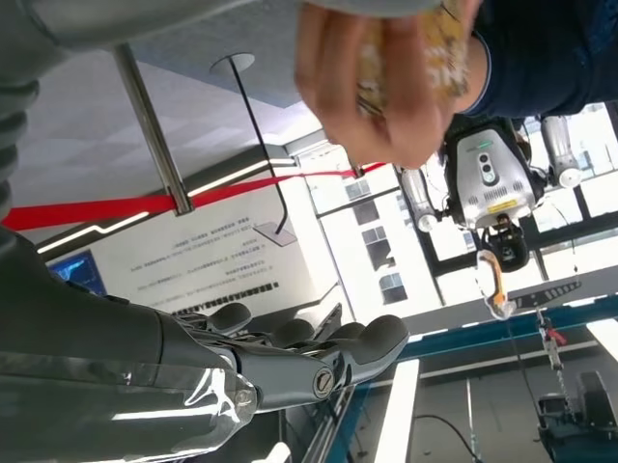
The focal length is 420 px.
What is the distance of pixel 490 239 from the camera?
1.705 m

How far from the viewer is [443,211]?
1.702 metres

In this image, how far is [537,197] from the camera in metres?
1.576

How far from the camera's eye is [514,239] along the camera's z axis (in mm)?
1681
